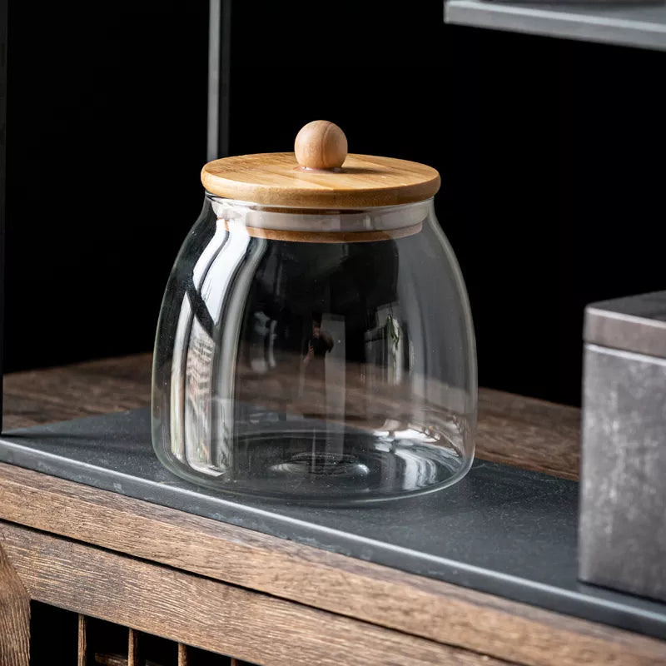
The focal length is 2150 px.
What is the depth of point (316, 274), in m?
1.027
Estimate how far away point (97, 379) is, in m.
1.315
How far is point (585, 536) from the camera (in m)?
0.937
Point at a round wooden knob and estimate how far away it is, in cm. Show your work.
Pixel: (320, 146)
Edge pixels: (294, 146), (346, 145)
Size in pixels = sqrt((346 - 294)^2 + (146 - 145)^2) = 52 px
Real size: about 2.5 cm
Depth = focal length * real size / size in pixels = 2150 * 2.5 / 52 = 103.4 cm
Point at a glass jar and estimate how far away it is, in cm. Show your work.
Pixel: (315, 353)
Edge pixels: (157, 338), (474, 370)
Size in pixels = sqrt((474 - 157)^2 + (370 - 338)^2) = 319 px
Real size: about 15.6 cm
Depth = focal length * real size / size in pixels = 2150 * 15.6 / 319 = 105.1 cm
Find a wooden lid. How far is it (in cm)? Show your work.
Pixel: (320, 176)
Edge pixels: (201, 172), (438, 177)
Size in pixels = sqrt((438 - 201)^2 + (177 - 172)^2) = 237 px
Real size: about 11.2 cm
Depth = focal length * real size / size in pixels = 2150 * 11.2 / 237 = 101.6 cm
